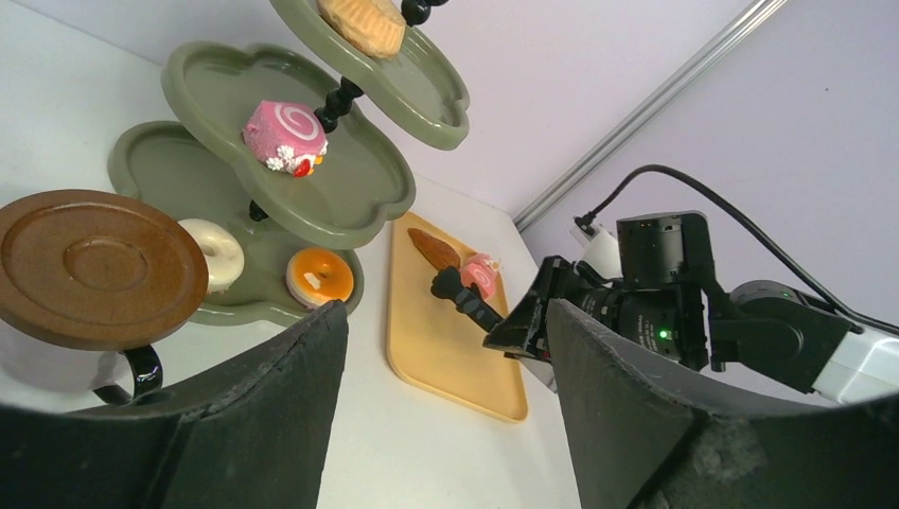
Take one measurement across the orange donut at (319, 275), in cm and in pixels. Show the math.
Real span ≈ 6.8 cm
Edges: (287, 284), (349, 268)
Span in pixels = √((349 - 287)² + (284 - 268)²) = 64 px
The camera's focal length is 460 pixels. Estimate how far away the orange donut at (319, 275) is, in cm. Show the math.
Depth = focal length × real span / span in pixels = 460 × 6.8 / 64 = 48.9 cm
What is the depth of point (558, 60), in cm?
75.8
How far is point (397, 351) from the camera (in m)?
0.518
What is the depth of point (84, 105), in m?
0.447
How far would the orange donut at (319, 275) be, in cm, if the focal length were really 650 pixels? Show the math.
Depth = focal length × real span / span in pixels = 650 × 6.8 / 64 = 69.1 cm
